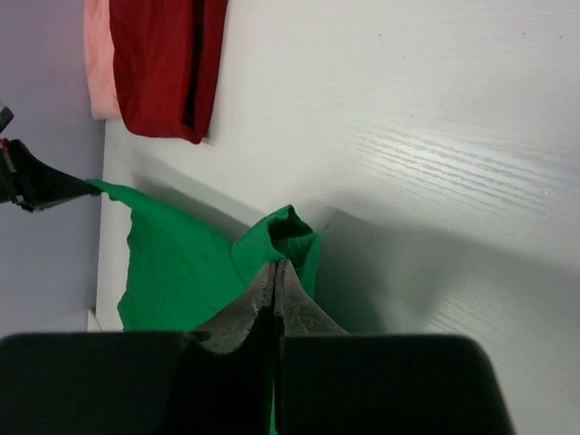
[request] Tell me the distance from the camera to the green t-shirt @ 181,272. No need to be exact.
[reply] 511 millimetres.
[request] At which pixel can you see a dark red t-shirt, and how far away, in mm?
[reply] 163,63, 443 millimetres
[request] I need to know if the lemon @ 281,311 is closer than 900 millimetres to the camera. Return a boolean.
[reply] Not found.
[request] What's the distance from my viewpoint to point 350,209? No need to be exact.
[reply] 294 millimetres.
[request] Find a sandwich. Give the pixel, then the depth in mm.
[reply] Not in this picture.
